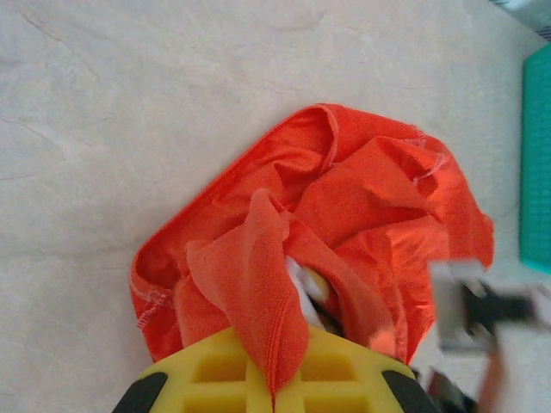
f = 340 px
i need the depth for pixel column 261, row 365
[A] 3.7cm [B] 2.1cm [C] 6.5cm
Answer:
C
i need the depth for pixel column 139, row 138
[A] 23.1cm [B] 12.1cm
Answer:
A
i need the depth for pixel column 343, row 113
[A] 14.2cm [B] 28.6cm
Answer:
B
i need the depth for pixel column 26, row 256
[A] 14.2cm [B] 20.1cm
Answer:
B
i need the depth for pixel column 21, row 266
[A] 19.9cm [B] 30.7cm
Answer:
A
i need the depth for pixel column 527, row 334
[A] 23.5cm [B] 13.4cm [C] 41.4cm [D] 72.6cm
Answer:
B
